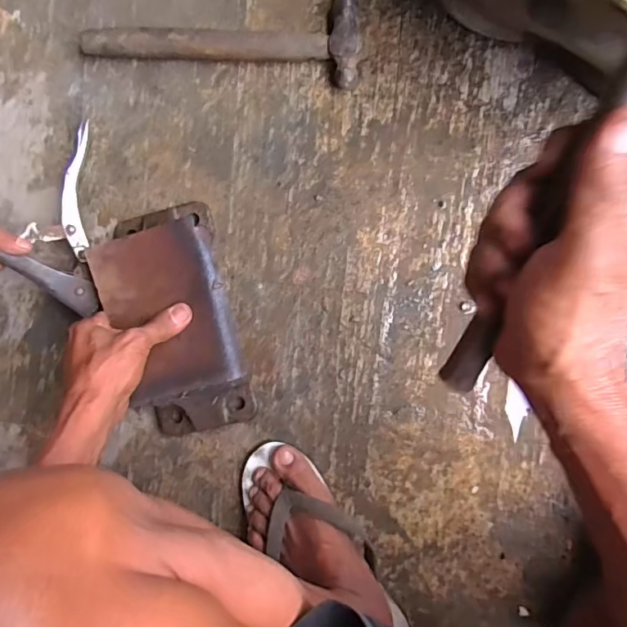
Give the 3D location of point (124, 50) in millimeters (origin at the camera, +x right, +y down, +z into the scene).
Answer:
(-199, -277, 513)

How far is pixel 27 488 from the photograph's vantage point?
0.20 meters

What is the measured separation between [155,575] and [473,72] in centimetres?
51.3

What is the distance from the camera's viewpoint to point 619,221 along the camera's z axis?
8.69 inches

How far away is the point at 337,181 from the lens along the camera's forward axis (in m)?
0.52

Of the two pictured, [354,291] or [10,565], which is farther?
[354,291]

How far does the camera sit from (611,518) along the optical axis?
0.26 metres

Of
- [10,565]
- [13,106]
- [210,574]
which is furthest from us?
[13,106]

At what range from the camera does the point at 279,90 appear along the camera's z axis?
0.52 metres

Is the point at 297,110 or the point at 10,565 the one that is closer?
the point at 10,565

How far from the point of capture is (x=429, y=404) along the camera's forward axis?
0.53 metres

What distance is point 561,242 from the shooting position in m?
0.23

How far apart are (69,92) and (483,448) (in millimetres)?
586

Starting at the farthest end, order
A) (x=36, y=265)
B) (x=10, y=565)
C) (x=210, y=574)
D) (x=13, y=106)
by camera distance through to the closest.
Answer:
(x=13, y=106) > (x=36, y=265) > (x=210, y=574) > (x=10, y=565)

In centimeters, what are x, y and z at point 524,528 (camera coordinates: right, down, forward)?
(21.3, 21.8, 52.7)

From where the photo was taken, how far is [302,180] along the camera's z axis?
525 millimetres

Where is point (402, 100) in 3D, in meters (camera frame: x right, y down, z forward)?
(0.090, -0.217, 0.515)

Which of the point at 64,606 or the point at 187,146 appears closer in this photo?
the point at 64,606

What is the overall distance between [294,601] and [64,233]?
0.41 m

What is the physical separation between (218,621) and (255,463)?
0.30m

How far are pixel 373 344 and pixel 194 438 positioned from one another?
0.22m

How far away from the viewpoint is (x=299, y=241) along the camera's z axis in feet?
1.73

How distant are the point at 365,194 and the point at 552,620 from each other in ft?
1.56
